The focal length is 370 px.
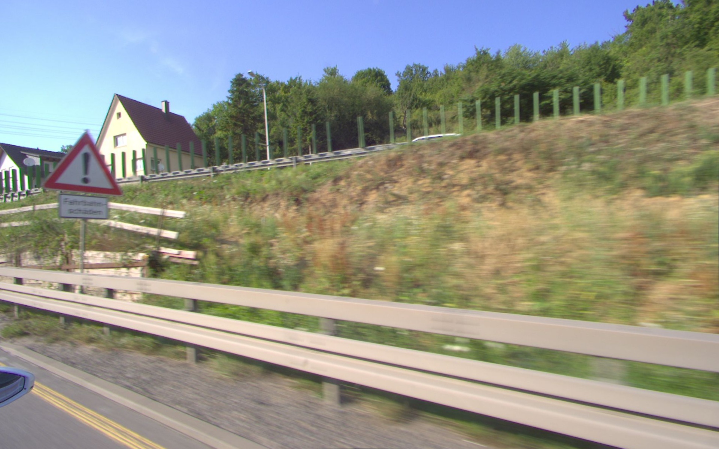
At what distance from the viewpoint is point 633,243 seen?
16.1ft

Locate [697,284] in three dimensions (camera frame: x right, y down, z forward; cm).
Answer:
(380, 57, 414)

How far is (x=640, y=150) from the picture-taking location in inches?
344

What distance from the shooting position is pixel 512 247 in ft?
19.2

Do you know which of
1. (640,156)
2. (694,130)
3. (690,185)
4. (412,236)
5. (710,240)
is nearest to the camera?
(710,240)

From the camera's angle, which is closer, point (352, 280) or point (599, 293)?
point (599, 293)

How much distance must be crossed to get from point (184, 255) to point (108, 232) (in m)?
2.49

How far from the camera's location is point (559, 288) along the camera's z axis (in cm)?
469

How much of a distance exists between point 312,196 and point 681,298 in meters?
9.65

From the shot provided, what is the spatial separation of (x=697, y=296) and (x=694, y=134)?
6.95 m

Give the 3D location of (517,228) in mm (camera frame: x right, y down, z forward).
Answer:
(2388, -35, 5575)

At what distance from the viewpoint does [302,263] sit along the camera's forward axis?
7.44 metres

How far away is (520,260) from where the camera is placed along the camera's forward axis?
5639 mm

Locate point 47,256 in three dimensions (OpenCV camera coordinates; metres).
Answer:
(-8.99, 0.71, 10.58)

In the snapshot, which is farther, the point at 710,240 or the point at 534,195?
the point at 534,195

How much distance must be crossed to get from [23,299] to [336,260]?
5.27m

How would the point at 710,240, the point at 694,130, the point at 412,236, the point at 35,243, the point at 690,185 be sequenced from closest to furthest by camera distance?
the point at 710,240, the point at 412,236, the point at 690,185, the point at 694,130, the point at 35,243

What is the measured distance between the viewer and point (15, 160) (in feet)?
146

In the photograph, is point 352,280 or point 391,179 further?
point 391,179

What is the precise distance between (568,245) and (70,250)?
461 inches

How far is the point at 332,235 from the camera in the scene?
7.31m

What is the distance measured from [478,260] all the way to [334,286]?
250 cm

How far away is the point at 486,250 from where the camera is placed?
5512 millimetres
